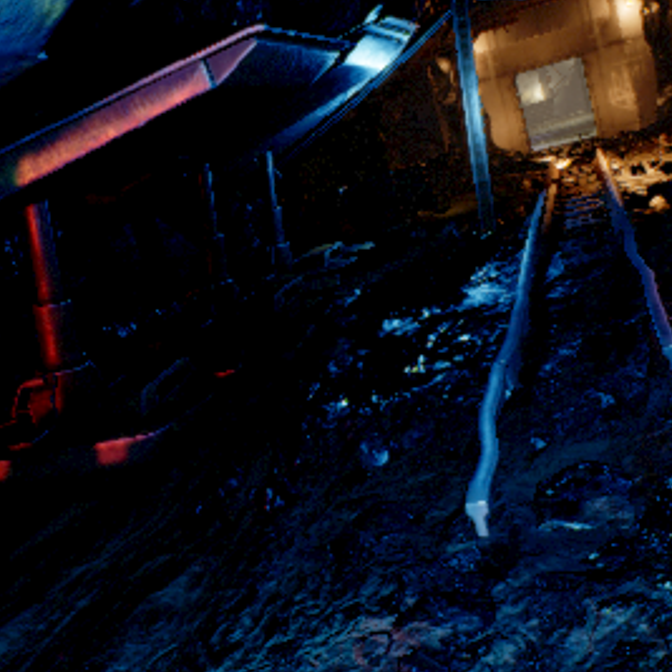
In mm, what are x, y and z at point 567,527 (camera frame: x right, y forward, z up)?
(849, 3047, -694)

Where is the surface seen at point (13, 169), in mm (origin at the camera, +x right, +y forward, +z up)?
(-1782, 4338, 928)

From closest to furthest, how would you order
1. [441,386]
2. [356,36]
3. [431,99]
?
[441,386] → [356,36] → [431,99]

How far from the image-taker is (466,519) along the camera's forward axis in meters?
3.18

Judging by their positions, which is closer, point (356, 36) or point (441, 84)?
point (356, 36)

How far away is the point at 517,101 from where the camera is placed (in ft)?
72.9

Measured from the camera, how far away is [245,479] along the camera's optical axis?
13.4 feet

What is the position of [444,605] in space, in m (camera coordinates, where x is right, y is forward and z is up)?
(0.34, 2.63, -0.85)

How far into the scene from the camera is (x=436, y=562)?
9.55 ft

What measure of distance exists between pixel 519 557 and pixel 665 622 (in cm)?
59

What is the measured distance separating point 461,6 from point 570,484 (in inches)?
322

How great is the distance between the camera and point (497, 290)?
680 cm

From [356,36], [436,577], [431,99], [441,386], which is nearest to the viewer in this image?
[436,577]

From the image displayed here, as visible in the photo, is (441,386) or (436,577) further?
(441,386)

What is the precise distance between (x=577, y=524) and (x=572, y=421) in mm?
903

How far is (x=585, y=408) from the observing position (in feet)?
13.1

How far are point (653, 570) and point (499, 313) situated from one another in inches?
140

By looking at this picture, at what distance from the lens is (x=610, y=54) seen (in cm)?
2080

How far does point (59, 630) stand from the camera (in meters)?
3.12

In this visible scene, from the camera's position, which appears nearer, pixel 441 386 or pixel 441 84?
pixel 441 386

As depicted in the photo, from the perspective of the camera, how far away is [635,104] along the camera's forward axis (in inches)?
818

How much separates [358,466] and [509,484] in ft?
2.37

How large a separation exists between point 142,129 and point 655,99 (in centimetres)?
1946
